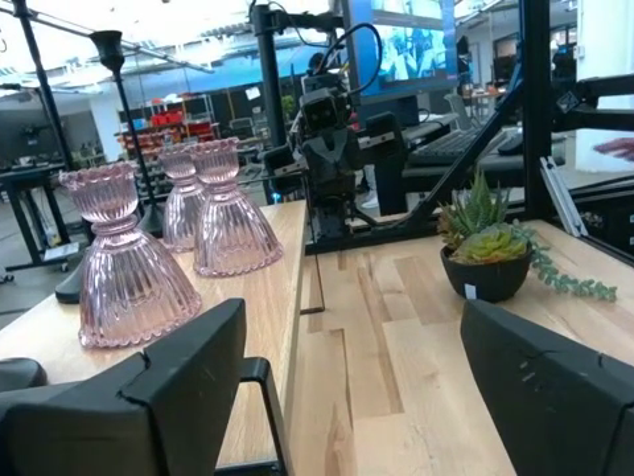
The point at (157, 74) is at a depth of 3.408 metres.
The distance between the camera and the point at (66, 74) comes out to 3.331 metres.
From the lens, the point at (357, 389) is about 0.332 metres away.
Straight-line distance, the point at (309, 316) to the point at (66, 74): 3.741 metres.
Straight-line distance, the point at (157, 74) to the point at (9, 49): 1.121 metres.
